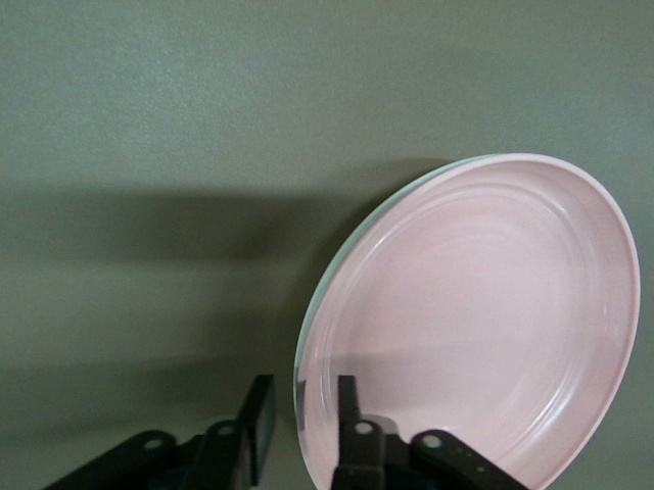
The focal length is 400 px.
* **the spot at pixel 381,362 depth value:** 191 mm
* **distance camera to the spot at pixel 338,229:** 186 mm
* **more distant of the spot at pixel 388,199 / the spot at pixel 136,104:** the spot at pixel 388,199
